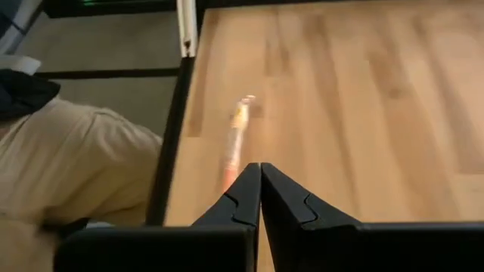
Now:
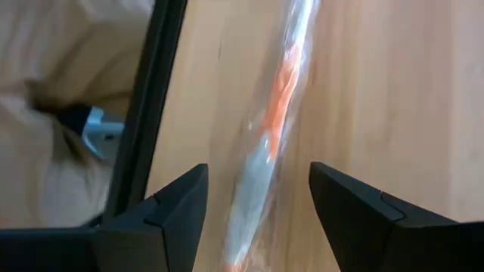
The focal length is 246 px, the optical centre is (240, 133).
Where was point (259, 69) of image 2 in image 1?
[219, 171]
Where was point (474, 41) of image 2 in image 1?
[311, 151]
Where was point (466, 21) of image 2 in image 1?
[308, 143]
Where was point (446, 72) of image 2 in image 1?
[302, 165]
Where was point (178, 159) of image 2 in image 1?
[181, 219]
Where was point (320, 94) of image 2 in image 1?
hidden
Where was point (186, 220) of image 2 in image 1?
on the gripper
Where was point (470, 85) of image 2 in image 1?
[312, 171]
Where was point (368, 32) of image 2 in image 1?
[267, 150]
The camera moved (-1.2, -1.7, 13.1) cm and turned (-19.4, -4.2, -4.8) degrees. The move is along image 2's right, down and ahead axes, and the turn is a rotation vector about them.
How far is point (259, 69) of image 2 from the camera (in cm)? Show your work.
Same point in image 1: (219, 171)
Lens distortion: small
With the camera's turn undone = (219, 171) rotated by (19.4, 4.2, 4.8) degrees = (238, 86)
Shift in x = 238 - 259 = -21 px
Pixels from centre = 238 - 240 = -2 px
Depth = (focal length * move right - pixels from centre * move ahead) / shift = (246 * (-1.2) - (-2) * 13.1) / (-21) = (-295.2 - (-26.2)) / (-21) = -269 / (-21) = 12.8 cm
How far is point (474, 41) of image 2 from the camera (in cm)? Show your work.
Same point in image 1: (311, 151)
Lens distortion: small
With the camera's turn undone = (311, 151) rotated by (19.4, 4.2, 4.8) degrees = (335, 73)
Shift in x = 335 - 474 = -139 px
Pixels from centre = 335 - 240 = 95 px
Depth = (focal length * move right - pixels from centre * move ahead) / shift = (246 * (-1.2) - 95 * 13.1) / (-139) = (-295.2 - 1244.5) / (-139) = -1539.7 / (-139) = 11.1 cm
